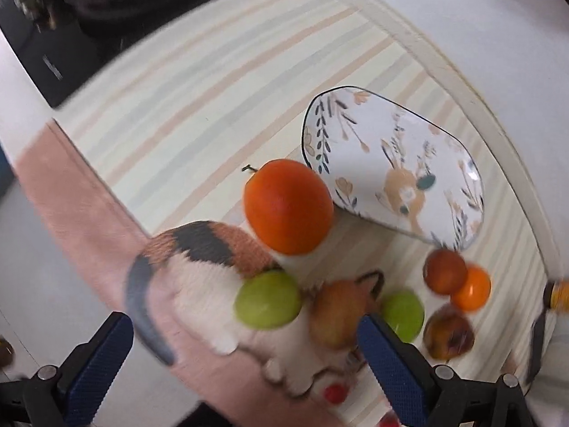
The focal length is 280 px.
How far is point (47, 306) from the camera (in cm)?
99.0
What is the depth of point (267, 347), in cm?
26.6
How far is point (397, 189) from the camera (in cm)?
28.4
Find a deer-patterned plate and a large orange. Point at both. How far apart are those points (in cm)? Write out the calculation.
Deer-patterned plate: pixel (392, 168), depth ≈ 28.6 cm
Large orange: pixel (287, 201), depth ≈ 21.1 cm
Offset in the image plane ≈ 15.1 cm
Depth offset = 28.6 − 21.1 = 7.5 cm
Distance = √(offset in the image plane² + depth offset²) = √(15.1² + 7.5²) = 16.9 cm
